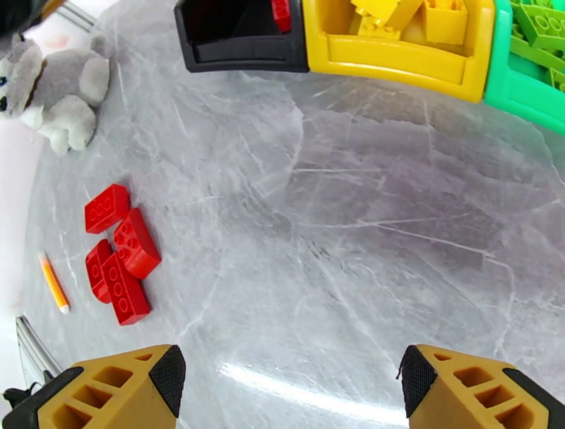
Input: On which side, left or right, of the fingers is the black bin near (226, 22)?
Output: Left
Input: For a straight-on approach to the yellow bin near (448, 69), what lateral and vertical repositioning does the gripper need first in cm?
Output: Right by 9 cm / up by 10 cm
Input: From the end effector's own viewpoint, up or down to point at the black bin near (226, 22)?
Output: Up
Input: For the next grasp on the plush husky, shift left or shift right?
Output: Left
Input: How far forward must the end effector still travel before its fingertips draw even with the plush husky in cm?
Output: About 24 cm
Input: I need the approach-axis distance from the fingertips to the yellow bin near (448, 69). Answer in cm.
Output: About 11 cm
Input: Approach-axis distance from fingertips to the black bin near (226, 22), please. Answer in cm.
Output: About 24 cm
